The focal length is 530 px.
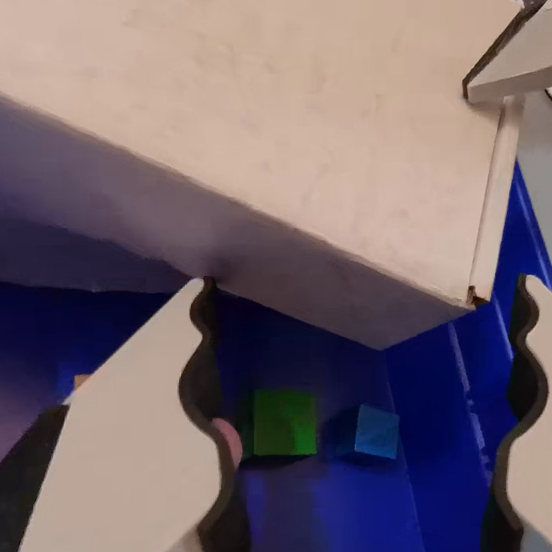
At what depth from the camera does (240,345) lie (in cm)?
23.7

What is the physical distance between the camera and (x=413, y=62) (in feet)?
0.45

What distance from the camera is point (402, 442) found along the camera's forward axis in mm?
241

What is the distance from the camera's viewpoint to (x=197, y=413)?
0.09 meters

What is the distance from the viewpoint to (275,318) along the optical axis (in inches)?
9.75

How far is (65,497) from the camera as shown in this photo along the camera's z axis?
3.02 inches

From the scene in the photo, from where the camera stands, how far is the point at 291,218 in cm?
11.3

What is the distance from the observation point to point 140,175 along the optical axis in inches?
4.49
